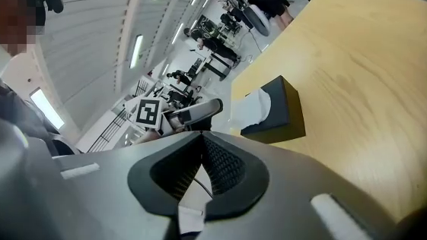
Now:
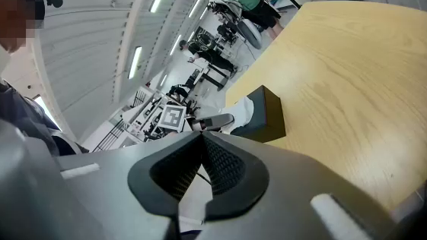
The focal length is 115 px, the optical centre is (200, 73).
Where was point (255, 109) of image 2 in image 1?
[272, 104]
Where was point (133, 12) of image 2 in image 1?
[133, 0]
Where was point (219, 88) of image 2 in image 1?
[222, 78]
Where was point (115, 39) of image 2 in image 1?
[115, 27]
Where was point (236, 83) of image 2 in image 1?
[242, 73]
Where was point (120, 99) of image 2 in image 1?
[122, 88]
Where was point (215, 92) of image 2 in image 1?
[217, 82]
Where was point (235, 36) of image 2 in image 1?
[239, 26]
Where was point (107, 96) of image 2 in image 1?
[109, 86]
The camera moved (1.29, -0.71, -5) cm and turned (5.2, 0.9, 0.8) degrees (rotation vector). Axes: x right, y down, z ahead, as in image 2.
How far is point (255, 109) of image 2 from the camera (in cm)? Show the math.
Same point in image 1: (272, 104)
Lens distortion: too large to triangulate
Depth ≈ 24.6 cm
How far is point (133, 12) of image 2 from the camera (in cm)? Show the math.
Same point in image 1: (133, 0)
Lens distortion: too large to triangulate
Depth ≈ 215.0 cm
